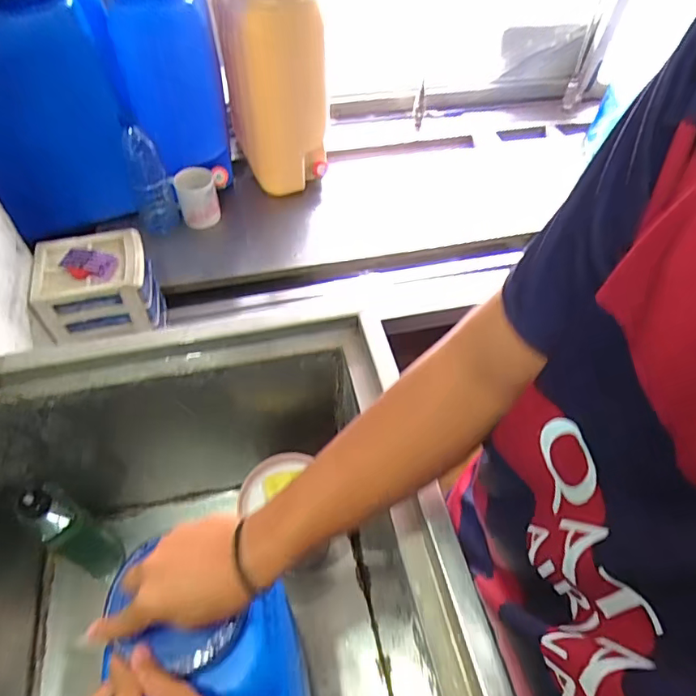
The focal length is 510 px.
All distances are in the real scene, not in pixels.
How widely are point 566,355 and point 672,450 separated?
3.53 inches

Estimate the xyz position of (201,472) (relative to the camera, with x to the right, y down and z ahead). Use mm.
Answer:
(-253, 215, 873)

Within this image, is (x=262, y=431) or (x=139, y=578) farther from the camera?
(x=262, y=431)

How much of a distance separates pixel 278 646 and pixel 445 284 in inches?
27.76

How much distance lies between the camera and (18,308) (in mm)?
723

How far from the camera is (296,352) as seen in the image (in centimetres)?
64.1

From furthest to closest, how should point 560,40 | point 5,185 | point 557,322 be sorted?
point 560,40, point 5,185, point 557,322

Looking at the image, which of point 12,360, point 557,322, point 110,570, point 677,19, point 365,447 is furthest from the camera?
point 677,19

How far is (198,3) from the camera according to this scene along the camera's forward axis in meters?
0.859

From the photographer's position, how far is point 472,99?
136.0cm

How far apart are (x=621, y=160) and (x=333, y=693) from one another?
0.778 metres

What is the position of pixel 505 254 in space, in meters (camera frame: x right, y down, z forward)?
(0.326, -0.195, 1.056)

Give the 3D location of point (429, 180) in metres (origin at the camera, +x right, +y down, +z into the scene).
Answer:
(0.205, -0.421, 1.276)

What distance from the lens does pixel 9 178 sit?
3.248 ft

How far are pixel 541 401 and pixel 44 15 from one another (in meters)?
0.965

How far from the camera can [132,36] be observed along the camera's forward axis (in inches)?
33.85

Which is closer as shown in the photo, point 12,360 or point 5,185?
point 12,360

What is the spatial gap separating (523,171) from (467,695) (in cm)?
122.0

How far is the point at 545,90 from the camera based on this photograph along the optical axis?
140.0 cm

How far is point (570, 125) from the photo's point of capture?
138.5 centimetres

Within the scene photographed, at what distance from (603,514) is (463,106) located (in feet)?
4.276

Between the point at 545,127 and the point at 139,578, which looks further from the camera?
the point at 545,127

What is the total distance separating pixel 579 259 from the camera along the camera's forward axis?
0.956 feet
